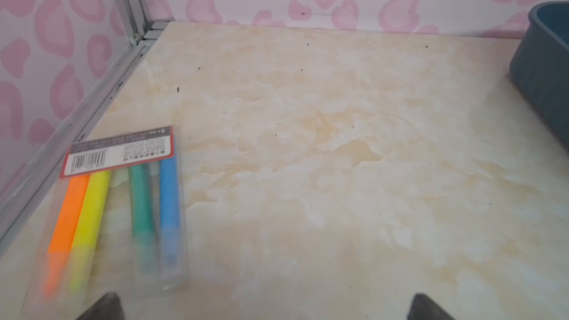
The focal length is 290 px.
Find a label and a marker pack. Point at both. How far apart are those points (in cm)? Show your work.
Label: pixel (120, 154), depth ~ 25.3 cm
Marker pack: pixel (116, 235), depth ~ 22.0 cm
Difference in the image plane ~ 5.6 cm
Depth difference = 25.3 - 22.0 = 3.3 cm
Straight-line distance = sqrt(difference in the image plane**2 + depth difference**2) = sqrt(5.6**2 + 3.3**2) = 6.5 cm
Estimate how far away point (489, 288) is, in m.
0.19
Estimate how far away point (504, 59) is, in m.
0.36
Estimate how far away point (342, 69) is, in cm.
36.0
